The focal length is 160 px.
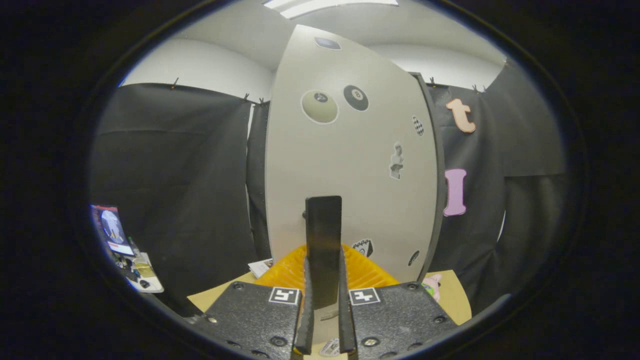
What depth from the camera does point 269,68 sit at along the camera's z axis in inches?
57.81

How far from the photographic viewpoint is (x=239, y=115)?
104.3 cm

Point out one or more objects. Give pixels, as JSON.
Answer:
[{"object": "tan table", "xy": [455, 295]}, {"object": "dark upright handle", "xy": [324, 245]}, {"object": "pale cabinet door", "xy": [345, 165]}]

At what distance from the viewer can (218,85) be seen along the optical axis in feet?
3.242

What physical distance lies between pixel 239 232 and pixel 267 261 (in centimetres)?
46.1

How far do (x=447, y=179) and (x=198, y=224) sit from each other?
5.184 ft

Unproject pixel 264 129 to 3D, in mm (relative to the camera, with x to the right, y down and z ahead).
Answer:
(-462, -460, 1111)

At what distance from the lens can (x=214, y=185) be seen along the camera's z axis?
915 mm

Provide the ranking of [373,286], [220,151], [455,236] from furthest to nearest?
[220,151]
[455,236]
[373,286]

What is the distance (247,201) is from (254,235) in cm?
31.9

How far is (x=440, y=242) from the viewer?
709 mm

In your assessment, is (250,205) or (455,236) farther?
(250,205)

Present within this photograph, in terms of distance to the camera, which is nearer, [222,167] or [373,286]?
[373,286]

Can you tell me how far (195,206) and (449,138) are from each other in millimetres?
1652

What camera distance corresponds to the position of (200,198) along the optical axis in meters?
0.829

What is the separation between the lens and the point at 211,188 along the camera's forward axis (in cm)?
89.4

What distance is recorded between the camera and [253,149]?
44.14 inches

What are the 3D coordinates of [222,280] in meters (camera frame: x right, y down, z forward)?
(-0.812, 0.896, 0.823)
